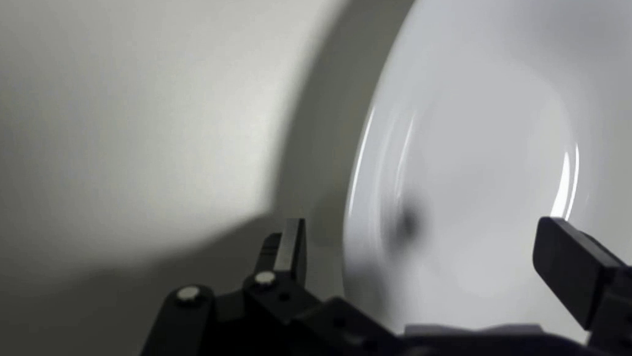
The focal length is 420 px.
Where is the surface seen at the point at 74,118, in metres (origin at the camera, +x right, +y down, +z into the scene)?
(-0.075, -0.018, 0.135)

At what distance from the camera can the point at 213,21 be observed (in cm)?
14.9

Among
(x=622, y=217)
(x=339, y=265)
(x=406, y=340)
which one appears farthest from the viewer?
(x=622, y=217)

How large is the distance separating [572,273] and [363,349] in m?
0.090

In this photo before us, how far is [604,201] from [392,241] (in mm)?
144

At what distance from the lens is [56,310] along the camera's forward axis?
0.450ft

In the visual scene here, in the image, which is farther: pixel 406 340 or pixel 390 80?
pixel 390 80

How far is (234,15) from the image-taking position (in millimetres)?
152

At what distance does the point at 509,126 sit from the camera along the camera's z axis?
0.680ft

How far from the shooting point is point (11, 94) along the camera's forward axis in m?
0.128

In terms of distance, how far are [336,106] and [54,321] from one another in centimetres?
12.3

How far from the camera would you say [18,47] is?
0.128m

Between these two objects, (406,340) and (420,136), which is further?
(420,136)

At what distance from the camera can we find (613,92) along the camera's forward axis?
0.218 m

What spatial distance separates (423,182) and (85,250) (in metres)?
0.133

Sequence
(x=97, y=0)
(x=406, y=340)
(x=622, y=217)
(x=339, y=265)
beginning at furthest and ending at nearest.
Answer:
(x=622, y=217) → (x=339, y=265) → (x=97, y=0) → (x=406, y=340)

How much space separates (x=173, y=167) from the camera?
5.83 inches

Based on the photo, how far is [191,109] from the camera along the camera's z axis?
14.9 centimetres

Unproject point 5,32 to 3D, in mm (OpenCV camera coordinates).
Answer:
(-89, -42, 126)

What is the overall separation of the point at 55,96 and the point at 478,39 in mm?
167

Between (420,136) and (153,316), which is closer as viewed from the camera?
(153,316)

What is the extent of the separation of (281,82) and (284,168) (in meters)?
0.033

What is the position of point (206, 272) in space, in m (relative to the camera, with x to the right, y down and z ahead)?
(-0.040, 0.034, 0.156)
